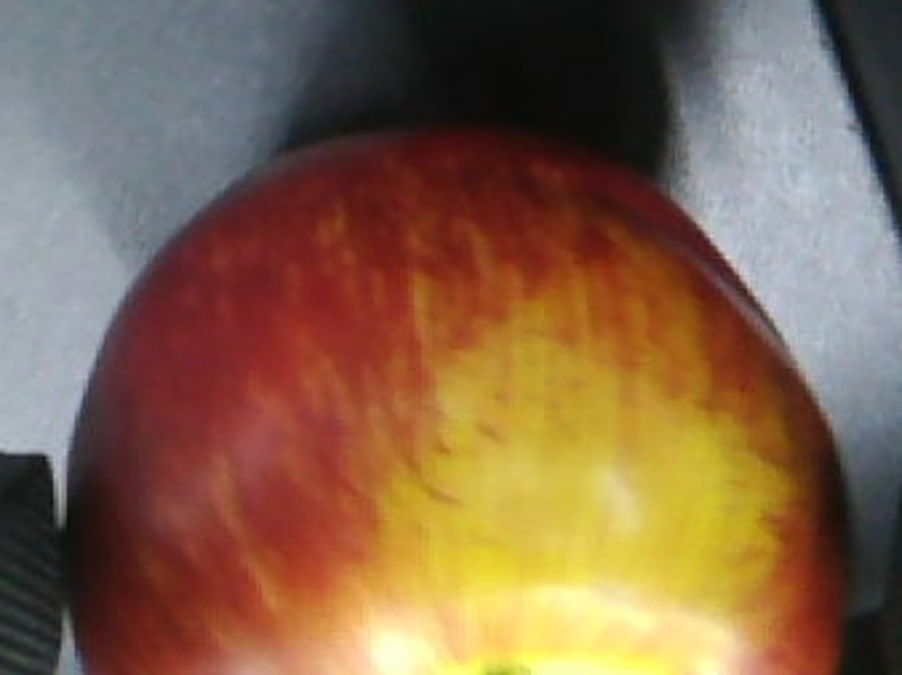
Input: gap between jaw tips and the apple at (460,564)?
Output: Around 0.019 metres to the apple at (460,564).
